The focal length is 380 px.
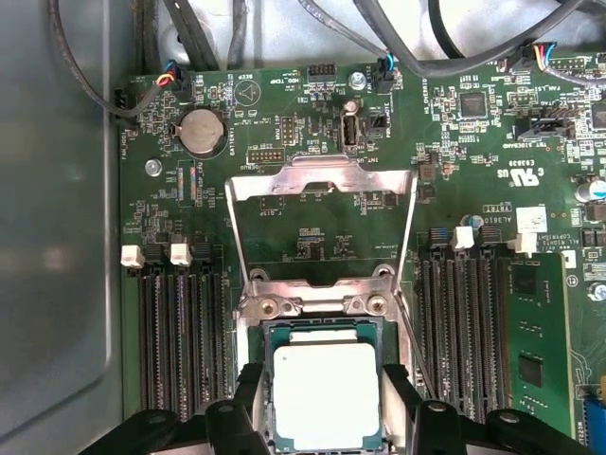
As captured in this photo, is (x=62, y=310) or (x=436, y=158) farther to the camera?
(x=436, y=158)

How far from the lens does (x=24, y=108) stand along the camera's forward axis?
119 mm

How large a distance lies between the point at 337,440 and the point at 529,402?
7.7 cm

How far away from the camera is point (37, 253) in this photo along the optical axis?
12.3 cm

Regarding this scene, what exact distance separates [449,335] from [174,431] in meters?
0.117

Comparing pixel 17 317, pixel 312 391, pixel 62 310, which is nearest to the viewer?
pixel 17 317

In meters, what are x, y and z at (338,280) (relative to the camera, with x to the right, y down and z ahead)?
(0.016, 0.021, 0.160)

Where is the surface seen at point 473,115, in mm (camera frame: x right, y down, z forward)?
(78, -52, 168)

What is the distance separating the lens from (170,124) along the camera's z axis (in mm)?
166

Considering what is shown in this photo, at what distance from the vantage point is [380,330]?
6.29 inches

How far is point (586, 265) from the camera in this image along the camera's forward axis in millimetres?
163

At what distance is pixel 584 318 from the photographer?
0.162m

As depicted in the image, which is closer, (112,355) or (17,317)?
(17,317)

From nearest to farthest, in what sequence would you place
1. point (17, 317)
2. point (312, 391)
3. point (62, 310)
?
1. point (17, 317)
2. point (62, 310)
3. point (312, 391)

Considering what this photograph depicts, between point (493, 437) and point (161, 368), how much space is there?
0.432ft

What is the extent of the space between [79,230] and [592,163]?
219 mm

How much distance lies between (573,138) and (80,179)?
0.210 m

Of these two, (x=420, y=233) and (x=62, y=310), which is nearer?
(x=62, y=310)

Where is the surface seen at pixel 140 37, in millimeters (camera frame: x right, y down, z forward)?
(-81, -98, 189)

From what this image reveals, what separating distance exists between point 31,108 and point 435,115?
0.157 m

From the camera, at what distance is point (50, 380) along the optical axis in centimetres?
12.6

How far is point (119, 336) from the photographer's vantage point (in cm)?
16.6

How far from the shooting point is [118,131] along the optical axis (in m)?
0.173
